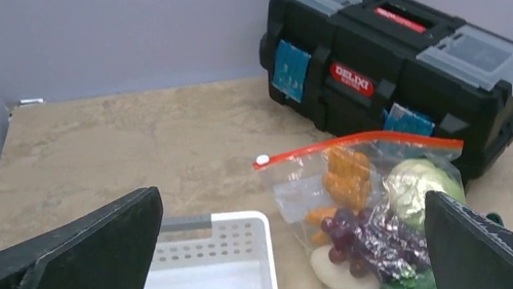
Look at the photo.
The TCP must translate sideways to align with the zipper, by 0.09 m to the right.
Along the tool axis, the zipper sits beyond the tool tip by 0.28 m.
